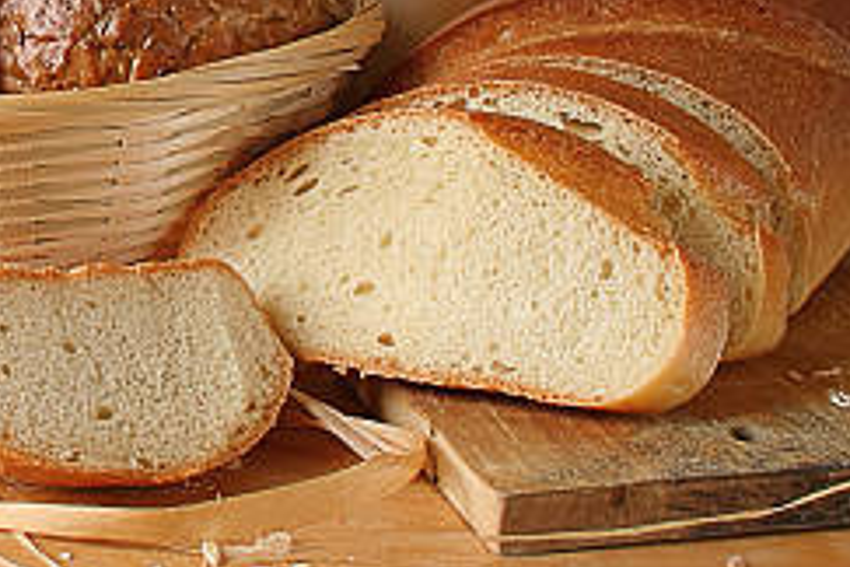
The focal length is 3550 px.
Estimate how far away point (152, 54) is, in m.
0.952
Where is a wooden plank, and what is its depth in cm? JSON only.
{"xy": [739, 446], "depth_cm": 88.4}
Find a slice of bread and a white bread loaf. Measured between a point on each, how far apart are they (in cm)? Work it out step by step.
Slice of bread: pixel (473, 260), depth ≈ 91.1 cm
White bread loaf: pixel (680, 148), depth ≈ 93.1 cm
Gap in the image plane ≈ 6.3 cm
Depth gap = 93.1 - 91.1 = 2.0 cm
Straight-line distance = √(gap in the image plane² + depth gap²) = √(6.3² + 2.0²) = 6.6 cm
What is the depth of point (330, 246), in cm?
93.8
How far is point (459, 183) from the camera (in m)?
0.920
